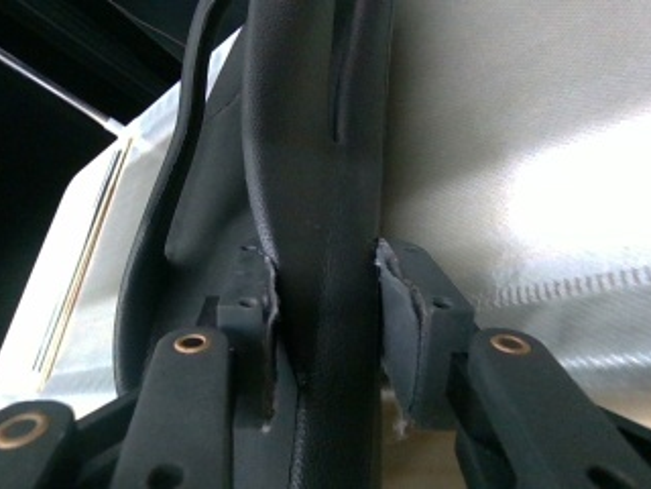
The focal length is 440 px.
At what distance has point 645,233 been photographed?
10.3 centimetres

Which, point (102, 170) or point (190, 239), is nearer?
point (190, 239)

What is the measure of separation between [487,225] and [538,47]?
6.0 centimetres

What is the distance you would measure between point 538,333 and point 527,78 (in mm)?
79

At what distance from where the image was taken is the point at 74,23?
1.254 metres

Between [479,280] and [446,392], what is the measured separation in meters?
0.054

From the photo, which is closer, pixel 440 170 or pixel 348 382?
pixel 348 382

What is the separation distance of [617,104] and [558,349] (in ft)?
0.213

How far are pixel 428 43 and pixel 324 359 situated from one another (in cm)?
14.1

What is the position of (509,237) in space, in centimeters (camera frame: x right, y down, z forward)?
(4.9, -0.2, 12.4)

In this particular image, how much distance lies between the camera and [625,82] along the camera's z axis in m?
0.121

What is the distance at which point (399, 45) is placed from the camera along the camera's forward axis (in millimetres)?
189

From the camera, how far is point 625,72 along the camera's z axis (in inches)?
4.79

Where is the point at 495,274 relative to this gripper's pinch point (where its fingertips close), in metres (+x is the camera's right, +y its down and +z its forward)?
(0.046, -0.001, 0.010)

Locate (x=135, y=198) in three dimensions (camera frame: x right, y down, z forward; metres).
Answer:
(-0.152, -0.037, 0.340)

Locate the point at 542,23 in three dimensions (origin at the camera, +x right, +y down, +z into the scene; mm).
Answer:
(68, -70, 145)

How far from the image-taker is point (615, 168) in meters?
0.113

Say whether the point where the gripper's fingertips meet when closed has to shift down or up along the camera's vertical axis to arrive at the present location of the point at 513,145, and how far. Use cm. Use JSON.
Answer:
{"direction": "up", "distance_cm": 3.8}

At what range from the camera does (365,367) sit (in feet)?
0.295

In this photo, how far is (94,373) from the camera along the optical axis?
0.274 meters

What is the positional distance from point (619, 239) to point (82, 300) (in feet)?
1.169

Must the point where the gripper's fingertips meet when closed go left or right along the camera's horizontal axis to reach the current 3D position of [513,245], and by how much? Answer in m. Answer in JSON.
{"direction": "right", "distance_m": 0.051}

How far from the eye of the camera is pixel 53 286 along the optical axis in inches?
16.37

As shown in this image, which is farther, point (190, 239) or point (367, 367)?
point (190, 239)

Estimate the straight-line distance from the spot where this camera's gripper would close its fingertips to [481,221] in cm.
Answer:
5.1

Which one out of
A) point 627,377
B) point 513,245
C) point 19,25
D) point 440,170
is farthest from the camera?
point 19,25

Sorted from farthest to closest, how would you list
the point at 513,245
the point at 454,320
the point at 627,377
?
the point at 513,245
the point at 627,377
the point at 454,320
